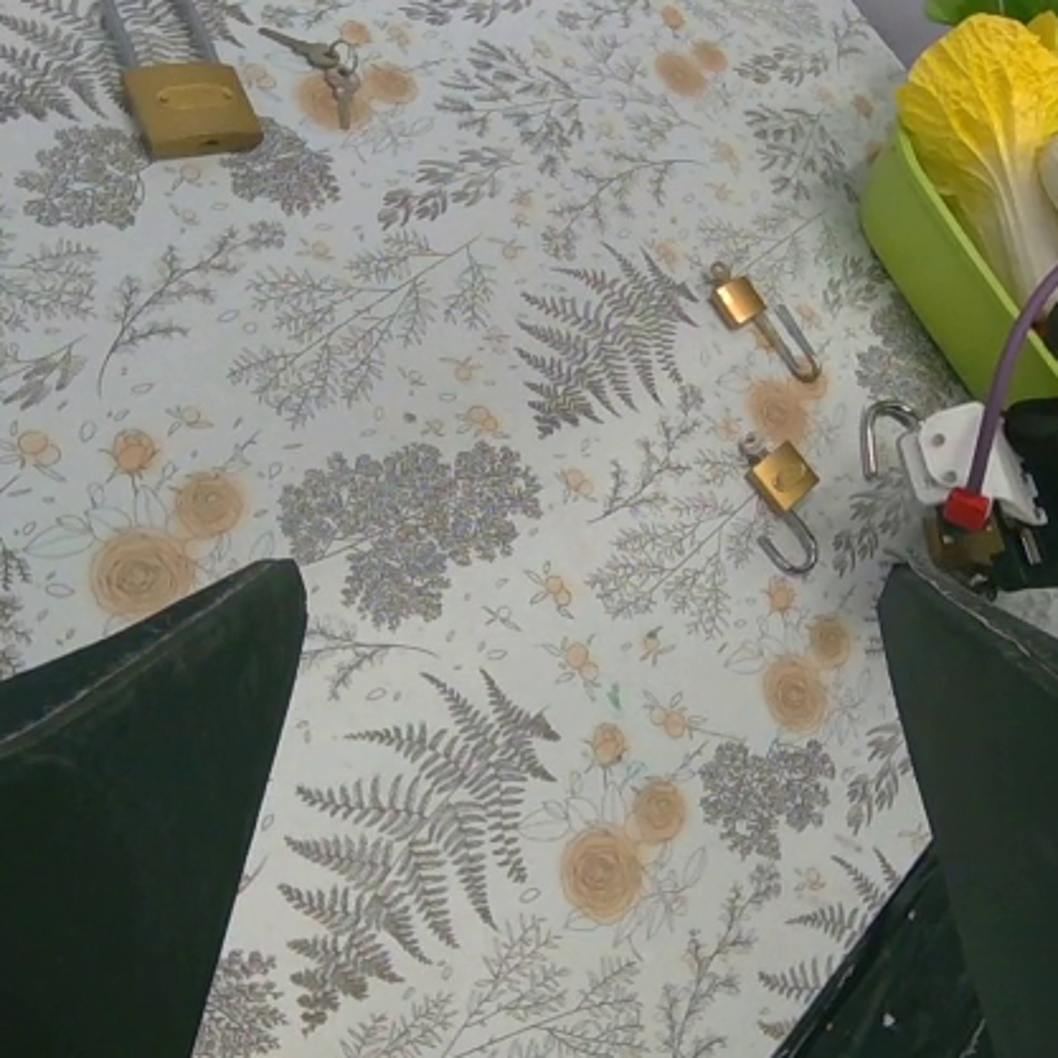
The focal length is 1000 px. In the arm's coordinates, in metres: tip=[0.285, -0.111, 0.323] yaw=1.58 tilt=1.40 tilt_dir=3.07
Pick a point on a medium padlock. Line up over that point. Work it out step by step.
Medium padlock: pixel (191, 107)
Where the gripper would land: (262, 844)
Error right in the image ≈ -0.096 m
Error up in the image ≈ 0.336 m
Image right, in the arm's axes = (cos(yaw), sin(yaw)) = (cos(1.58), sin(1.58)) = (-0.009, 1.000)
Image up, in the arm's axes = (-sin(yaw), cos(yaw)) = (-1.000, -0.009)
Move = error right · image right + error up · image up = -0.096 · (-0.009, 1.000) + 0.336 · (-1.000, -0.009) = (-0.335, -0.099) m
Target = tip + move = (0.285, -0.111) + (-0.335, -0.099) = (-0.050, -0.210) m
Distance to move = √((-0.335)² + (-0.099)²) = 0.349 m
Lined up before the move (within 0.02 m)? 0.349 ≥ 0.02, so no
